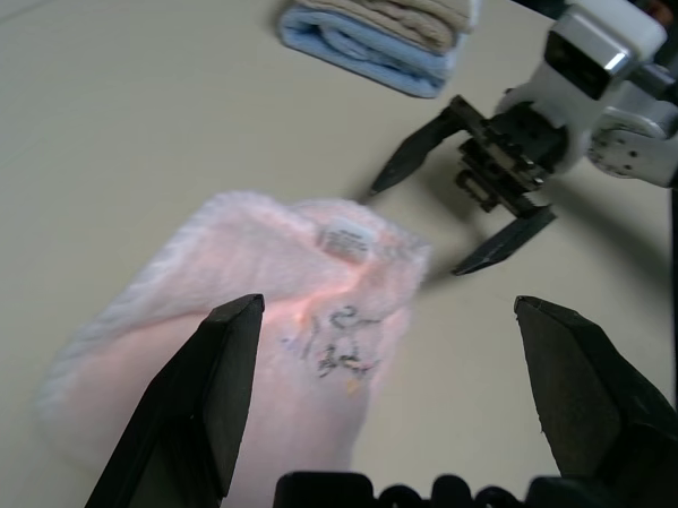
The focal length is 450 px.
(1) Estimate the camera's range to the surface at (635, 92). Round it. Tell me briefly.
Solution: Close to 0.28 metres.
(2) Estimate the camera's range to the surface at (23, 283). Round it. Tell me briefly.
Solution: Close to 0.26 metres.
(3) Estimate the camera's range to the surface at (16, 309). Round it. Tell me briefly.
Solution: Close to 0.25 metres.
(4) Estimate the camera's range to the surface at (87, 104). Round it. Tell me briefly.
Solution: Close to 0.34 metres.
